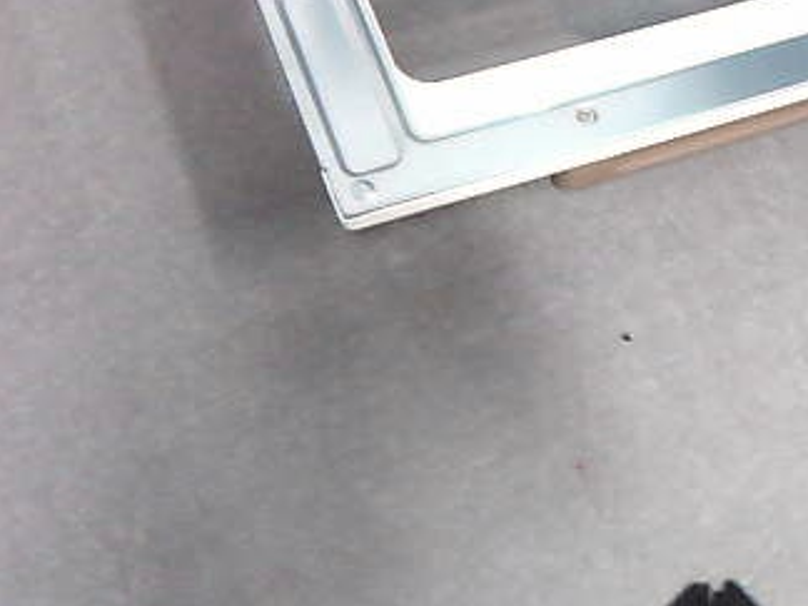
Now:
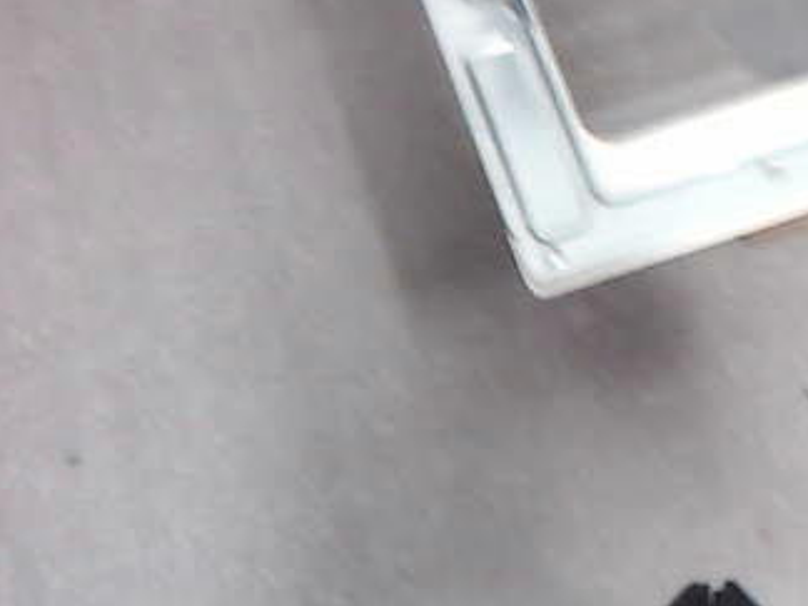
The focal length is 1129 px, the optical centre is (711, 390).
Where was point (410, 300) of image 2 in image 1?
[217, 238]
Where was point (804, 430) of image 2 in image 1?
[618, 368]
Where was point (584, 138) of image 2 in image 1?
[398, 76]
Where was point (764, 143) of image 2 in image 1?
[576, 87]
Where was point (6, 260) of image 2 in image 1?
out of view
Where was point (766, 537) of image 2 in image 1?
[581, 469]
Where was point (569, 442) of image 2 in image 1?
[384, 379]
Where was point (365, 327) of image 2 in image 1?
[169, 264]
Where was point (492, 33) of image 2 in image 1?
out of view
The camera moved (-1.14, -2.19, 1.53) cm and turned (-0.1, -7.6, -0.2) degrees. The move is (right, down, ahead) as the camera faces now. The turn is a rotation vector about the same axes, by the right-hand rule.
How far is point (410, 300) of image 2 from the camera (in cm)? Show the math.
Same point in image 1: (217, 238)
Lens distortion: small
With the camera's turn undone = (217, 238) rotated by (0.1, 7.6, 0.2) degrees = (387, 242)
Disparity in y = 242 - 300 = -58 px
Pixels from centre = 242 - 390 = -148 px
Depth = (focal length * move down - pixels from centre * move ahead) / disparity = (1129 * (-2.19) - (-148) * 1.53) / (-58) = (-2472.51 - (-226.44)) / (-58) = -2246.07 / (-58) = 38.7 cm
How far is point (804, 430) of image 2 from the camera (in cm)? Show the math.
Same point in image 1: (618, 368)
Lens distortion: small
With the camera's turn undone = (618, 368) rotated by (0.1, 7.6, 0.2) degrees = (768, 366)
Disparity in y = 366 - 430 = -64 px
Pixels from centre = 366 - 390 = -24 px
Depth = (focal length * move down - pixels from centre * move ahead) / disparity = (1129 * (-2.19) - (-24) * 1.53) / (-64) = (-2472.51 - (-36.72)) / (-64) = -2435.79 / (-64) = 38.1 cm
